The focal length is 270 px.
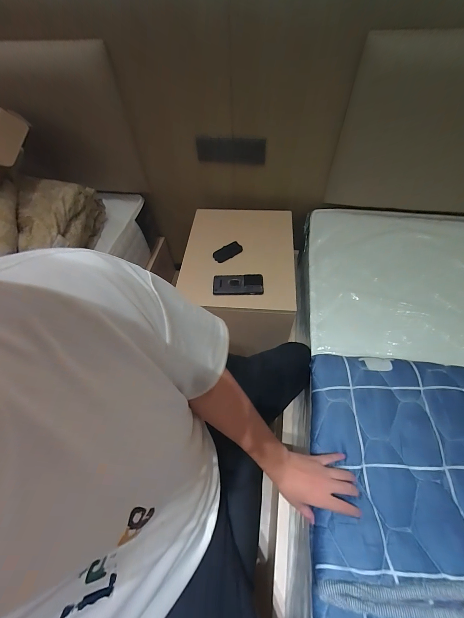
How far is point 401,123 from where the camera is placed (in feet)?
3.582

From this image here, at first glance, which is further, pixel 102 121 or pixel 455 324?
pixel 102 121

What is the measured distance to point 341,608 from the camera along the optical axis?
45.1 centimetres

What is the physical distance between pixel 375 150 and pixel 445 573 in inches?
56.04

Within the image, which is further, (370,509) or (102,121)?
(102,121)

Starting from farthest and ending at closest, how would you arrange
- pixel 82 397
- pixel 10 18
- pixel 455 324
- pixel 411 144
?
pixel 411 144 → pixel 10 18 → pixel 455 324 → pixel 82 397

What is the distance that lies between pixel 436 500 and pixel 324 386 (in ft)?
0.919

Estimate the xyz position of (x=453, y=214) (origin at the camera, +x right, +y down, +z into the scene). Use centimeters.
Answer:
(89.9, -38.3, 107.7)

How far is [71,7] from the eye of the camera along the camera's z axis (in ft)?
2.798

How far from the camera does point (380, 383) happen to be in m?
0.631

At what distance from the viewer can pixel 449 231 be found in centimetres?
103.8

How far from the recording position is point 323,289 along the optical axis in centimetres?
89.8

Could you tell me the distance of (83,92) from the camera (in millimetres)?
1100

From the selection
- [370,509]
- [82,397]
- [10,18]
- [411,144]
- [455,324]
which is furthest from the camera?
[411,144]

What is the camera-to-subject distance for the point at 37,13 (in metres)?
0.877

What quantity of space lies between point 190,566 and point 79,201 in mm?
1079

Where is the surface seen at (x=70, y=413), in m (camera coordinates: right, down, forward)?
(-0.114, 0.073, 0.187)

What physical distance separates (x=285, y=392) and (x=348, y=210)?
797 mm

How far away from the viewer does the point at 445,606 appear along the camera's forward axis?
439mm

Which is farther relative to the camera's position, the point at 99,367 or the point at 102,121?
the point at 102,121

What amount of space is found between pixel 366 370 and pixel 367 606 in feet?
1.369

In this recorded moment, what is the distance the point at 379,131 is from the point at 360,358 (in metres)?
1.001

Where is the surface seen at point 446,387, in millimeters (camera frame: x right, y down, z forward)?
(494, 181, 612)
